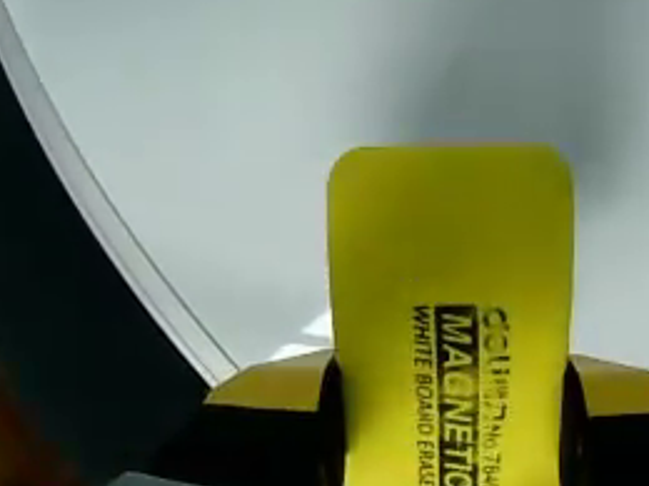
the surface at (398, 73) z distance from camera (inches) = 7.9
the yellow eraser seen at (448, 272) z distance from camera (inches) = 3.8
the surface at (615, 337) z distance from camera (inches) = 7.8
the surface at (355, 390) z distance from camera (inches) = 4.1
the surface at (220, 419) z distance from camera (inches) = 3.6
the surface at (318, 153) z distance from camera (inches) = 8.3
